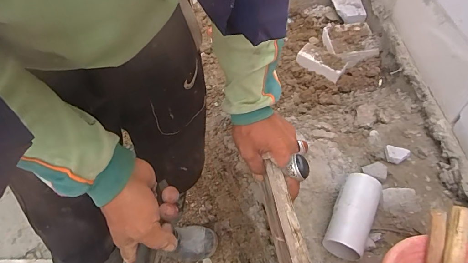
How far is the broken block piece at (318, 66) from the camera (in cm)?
133.2
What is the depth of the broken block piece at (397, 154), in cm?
90.3
